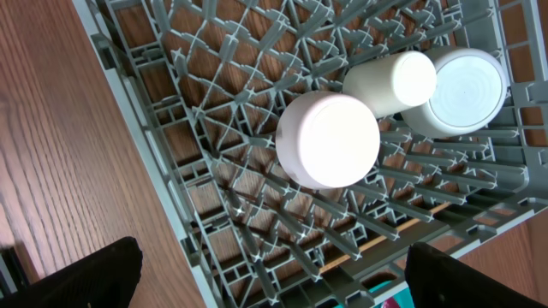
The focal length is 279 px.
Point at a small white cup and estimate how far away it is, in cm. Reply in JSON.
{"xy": [389, 81], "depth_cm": 28.8}
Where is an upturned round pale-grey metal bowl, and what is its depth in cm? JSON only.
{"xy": [462, 89], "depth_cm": 31.9}
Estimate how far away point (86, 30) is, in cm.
21.2
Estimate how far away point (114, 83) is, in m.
0.219
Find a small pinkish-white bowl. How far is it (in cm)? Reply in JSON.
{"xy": [327, 139], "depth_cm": 28.9}
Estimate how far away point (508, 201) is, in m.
0.397
